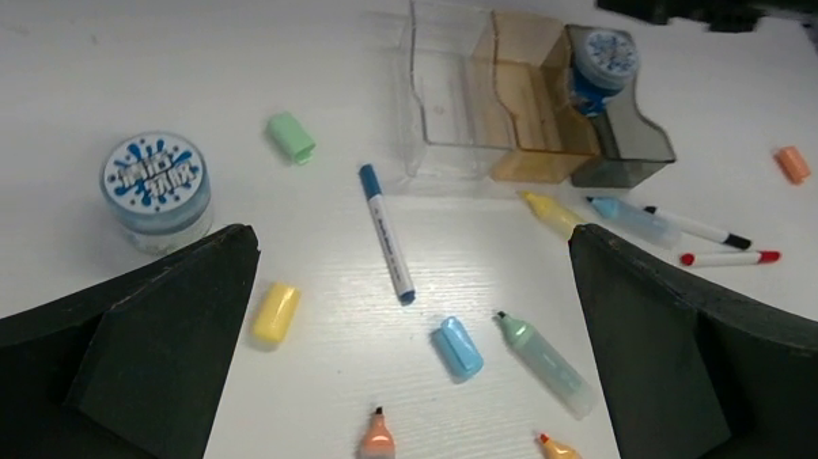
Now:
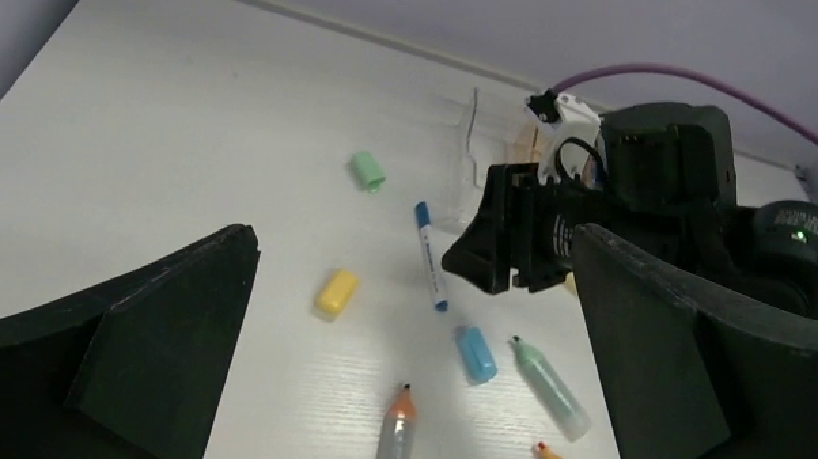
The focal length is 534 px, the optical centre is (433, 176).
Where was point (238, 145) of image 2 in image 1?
[112, 140]
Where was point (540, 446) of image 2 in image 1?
[542, 438]
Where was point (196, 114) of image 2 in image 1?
[46, 107]
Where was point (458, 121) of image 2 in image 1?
[398, 41]
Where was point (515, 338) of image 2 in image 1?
[501, 314]
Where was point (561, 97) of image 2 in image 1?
moved
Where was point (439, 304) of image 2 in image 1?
[404, 295]
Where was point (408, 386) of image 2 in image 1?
[379, 409]
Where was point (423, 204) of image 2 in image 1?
[368, 167]
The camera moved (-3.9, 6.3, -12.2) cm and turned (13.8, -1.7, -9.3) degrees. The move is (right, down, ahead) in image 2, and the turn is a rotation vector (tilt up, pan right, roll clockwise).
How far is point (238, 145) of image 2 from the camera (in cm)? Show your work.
Same point in image 1: (112, 140)
Lens distortion: small
Corrected for the turn = (112, 140) rotated by (-13.8, 1.7, 9.3) degrees = (132, 219)
Shift in x = 132 - 238 = -106 px
Pixels from centre = 132 - 433 = -301 px
Depth = (focal length · move right - pixels from centre · move ahead) / shift = (534 · (-3.9) - (-301) · (-12.2)) / (-106) = (-2082.6 - 3672.2) / (-106) = -5754.8 / (-106) = 54.3 cm
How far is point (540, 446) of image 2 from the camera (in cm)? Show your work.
Same point in image 1: (542, 438)
Lens distortion: small
Corrected for the turn = (542, 438) rotated by (-13.8, 1.7, 9.3) degrees = (516, 645)
Shift in y = 645 - 446 = 199 px
Pixels from centre = 645 - 176 = 469 px
Depth = (focal length · move down - pixels from centre · move ahead) / shift = (534 · 6.3 - 469 · (-12.2)) / 199 = (3364.2 - (-5721.8)) / 199 = 9086 / 199 = 45.7 cm
